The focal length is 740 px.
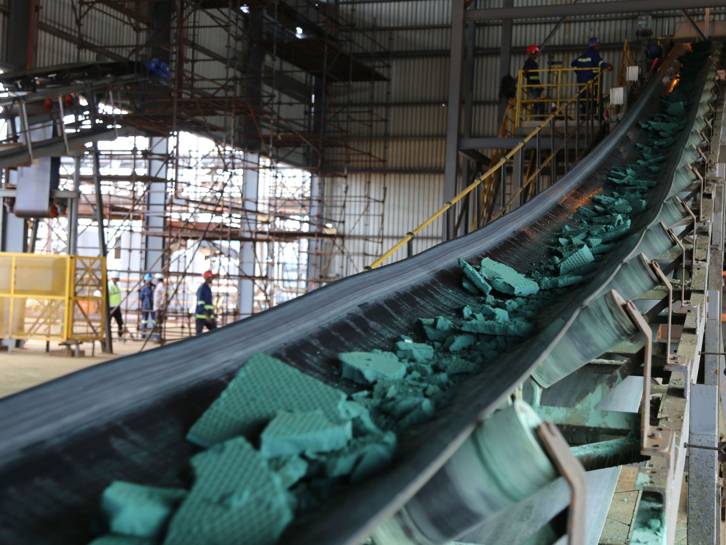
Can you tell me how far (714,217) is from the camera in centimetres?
591

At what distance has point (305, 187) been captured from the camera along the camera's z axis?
84.8 ft

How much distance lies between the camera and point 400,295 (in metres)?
3.25

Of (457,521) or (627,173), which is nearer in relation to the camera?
(457,521)

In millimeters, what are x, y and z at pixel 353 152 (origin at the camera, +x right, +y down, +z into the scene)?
(-332, -4229, 25967)

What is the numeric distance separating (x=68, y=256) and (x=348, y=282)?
11353 millimetres

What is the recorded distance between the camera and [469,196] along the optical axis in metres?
12.9

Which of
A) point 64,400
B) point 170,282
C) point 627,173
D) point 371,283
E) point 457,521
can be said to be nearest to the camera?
point 457,521

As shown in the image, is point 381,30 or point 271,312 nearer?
point 271,312

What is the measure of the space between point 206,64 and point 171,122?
5695 millimetres

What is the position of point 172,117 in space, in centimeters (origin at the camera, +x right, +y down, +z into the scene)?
(-407, -331, 1572)

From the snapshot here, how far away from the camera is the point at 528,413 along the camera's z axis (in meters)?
1.50

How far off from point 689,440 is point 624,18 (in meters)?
21.8

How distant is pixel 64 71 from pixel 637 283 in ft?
40.0

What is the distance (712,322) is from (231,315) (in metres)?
15.3

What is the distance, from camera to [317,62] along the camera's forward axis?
22.7 meters

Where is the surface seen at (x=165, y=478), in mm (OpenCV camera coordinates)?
(-472, 493, 1758)

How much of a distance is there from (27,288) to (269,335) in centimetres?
1219

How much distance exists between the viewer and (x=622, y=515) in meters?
2.64

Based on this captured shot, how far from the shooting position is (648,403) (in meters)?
2.55

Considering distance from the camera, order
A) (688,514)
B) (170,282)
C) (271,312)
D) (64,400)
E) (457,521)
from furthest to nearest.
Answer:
1. (170,282)
2. (688,514)
3. (271,312)
4. (64,400)
5. (457,521)

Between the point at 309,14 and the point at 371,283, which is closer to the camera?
the point at 371,283

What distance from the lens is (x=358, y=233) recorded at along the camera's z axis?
25.5m
